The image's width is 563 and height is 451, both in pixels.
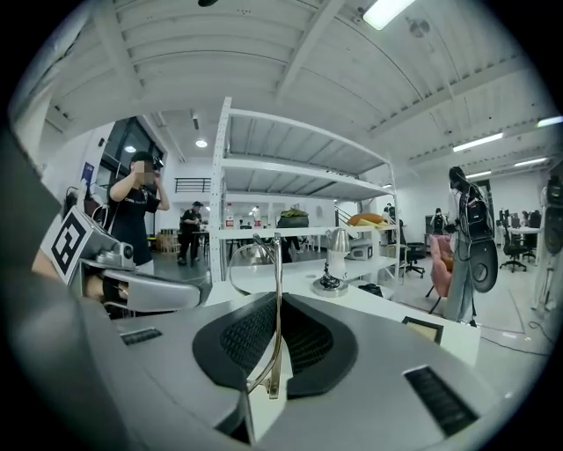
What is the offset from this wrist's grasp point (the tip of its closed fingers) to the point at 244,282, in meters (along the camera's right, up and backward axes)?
(-0.181, -0.242, -0.527)

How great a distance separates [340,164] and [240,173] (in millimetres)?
1310

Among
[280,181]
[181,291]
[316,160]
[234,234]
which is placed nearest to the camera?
[181,291]

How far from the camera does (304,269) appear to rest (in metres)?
1.125

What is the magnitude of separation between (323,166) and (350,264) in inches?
49.52

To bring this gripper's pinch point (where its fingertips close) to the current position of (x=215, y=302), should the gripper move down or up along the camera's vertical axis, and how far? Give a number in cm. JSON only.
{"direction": "down", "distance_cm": 23.4}

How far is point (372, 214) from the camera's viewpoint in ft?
3.952

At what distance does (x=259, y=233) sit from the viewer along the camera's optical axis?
0.749 m

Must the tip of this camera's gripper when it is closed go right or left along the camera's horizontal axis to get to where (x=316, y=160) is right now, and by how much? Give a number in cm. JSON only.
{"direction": "right", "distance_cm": 42.3}

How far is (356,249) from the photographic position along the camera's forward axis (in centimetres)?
140.9

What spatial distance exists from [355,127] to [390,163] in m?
1.205

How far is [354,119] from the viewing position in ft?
5.837

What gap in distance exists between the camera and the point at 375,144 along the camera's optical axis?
230.0 centimetres

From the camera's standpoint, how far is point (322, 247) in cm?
391.4

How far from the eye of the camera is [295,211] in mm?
1212

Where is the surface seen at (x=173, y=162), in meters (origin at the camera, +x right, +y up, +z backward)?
(-5.079, 2.920, -4.874)

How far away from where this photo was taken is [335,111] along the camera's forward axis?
166.8cm

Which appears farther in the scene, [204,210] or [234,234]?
[204,210]

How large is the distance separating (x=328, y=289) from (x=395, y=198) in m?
1.575

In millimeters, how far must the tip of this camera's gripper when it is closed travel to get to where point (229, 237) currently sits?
644

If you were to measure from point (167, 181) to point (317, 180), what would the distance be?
21.725 ft

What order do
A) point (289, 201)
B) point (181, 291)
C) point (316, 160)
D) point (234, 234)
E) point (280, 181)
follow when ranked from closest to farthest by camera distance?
point (181, 291) → point (234, 234) → point (280, 181) → point (316, 160) → point (289, 201)

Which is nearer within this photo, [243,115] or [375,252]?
[243,115]

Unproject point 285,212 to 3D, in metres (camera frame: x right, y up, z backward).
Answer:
(0.034, 0.109, -1.210)

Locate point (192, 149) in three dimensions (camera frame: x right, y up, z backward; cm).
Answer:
(-401.6, 337.8, -480.9)

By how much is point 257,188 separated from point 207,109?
13.373 ft

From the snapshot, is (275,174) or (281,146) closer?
(275,174)
